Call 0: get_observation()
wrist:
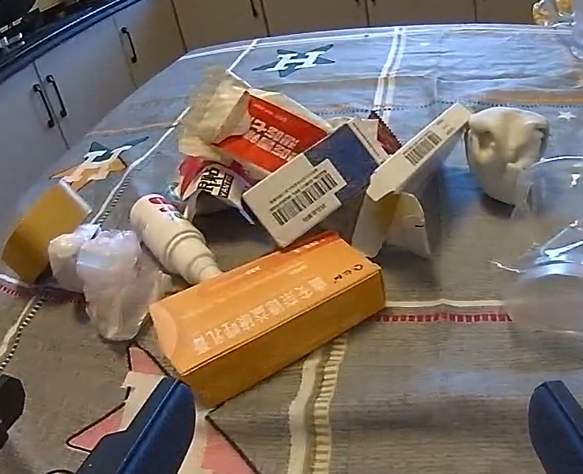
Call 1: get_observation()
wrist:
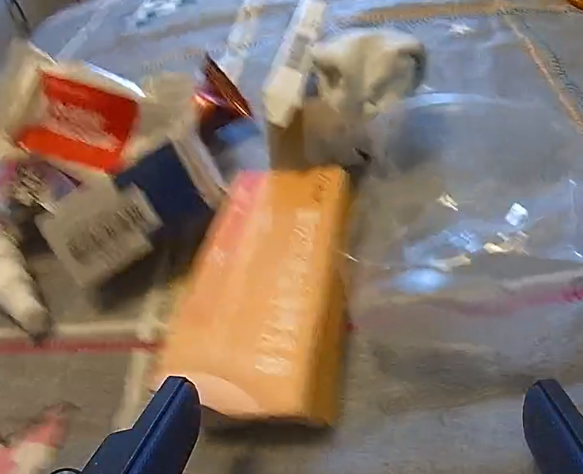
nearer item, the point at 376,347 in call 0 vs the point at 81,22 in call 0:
point at 376,347 in call 0
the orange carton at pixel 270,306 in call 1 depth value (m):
0.15
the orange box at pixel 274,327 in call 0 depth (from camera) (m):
0.21
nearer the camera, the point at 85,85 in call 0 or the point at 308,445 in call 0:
point at 308,445 in call 0
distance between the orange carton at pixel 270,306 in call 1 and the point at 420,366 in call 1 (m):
0.05
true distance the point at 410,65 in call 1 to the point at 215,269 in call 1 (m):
0.12
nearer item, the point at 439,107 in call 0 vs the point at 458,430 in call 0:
point at 458,430 in call 0
